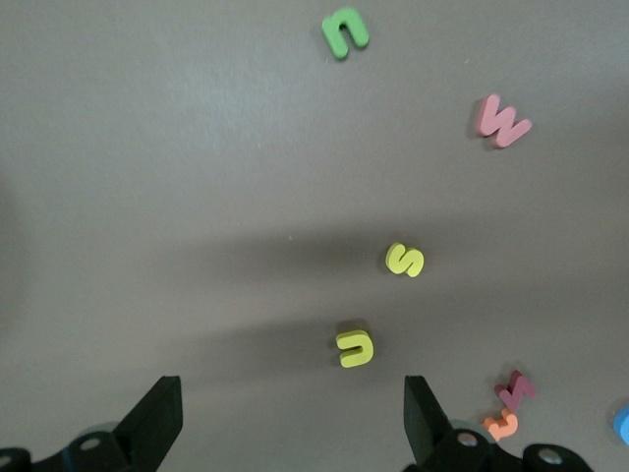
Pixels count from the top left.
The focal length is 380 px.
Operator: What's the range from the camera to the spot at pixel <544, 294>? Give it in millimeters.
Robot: 278 millimeters
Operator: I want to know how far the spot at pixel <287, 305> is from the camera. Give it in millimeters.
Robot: 262 millimeters
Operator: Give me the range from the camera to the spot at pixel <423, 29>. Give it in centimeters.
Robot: 23.7 centimeters
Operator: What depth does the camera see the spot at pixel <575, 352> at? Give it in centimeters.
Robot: 29.0 centimeters
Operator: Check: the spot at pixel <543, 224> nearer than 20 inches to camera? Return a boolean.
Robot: true
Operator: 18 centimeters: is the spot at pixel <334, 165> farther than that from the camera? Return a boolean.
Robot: true
